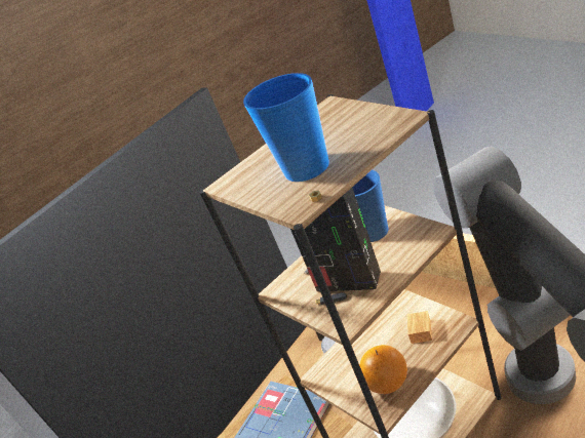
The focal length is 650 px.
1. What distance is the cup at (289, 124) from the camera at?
Relative to the camera, the cup at (289, 124) sits at a depth of 756 millimetres.
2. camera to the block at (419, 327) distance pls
The range from the camera to the block at (419, 327) is 1063 millimetres.
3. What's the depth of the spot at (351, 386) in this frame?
The camera sees the spot at (351, 386) at a depth of 1045 millimetres.
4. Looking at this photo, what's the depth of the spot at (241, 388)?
The camera sees the spot at (241, 388) at a depth of 1820 millimetres.
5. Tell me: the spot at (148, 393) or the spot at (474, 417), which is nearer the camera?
Looking at the spot at (148, 393) and the spot at (474, 417), what sits nearer the lens is the spot at (474, 417).
